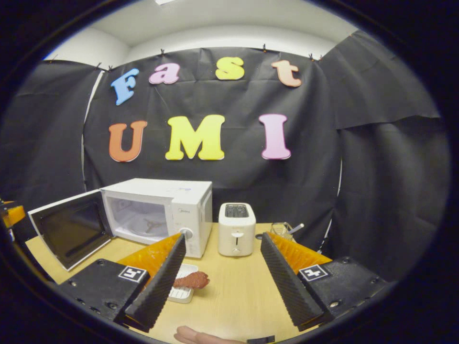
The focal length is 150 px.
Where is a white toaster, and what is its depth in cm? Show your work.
Location: (236, 228)
Opposite edges: (218, 229), (255, 229)
Size in pixels = 255 - 218 = 37 px
Real size ≈ 12.4 cm
Distance = focal length × real size / size in pixels = 150 × 12.4 / 37 = 50.3 cm
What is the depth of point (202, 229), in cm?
49.9
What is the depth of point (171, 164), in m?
0.92
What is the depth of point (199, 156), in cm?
91.3
